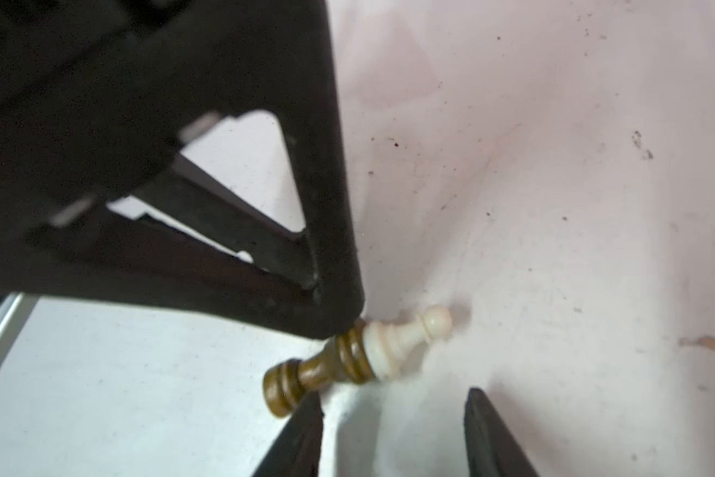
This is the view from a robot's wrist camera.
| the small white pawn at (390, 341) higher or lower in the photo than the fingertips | Higher. |
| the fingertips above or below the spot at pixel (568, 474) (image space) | Above. |
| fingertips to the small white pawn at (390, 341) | 16 millimetres. |
